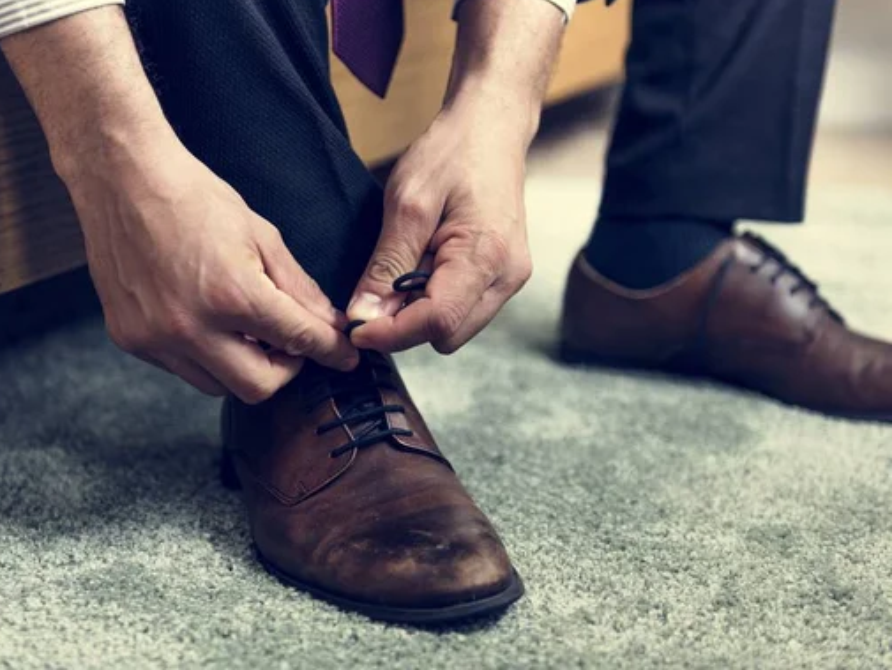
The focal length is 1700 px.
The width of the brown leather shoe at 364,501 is 4 inches.
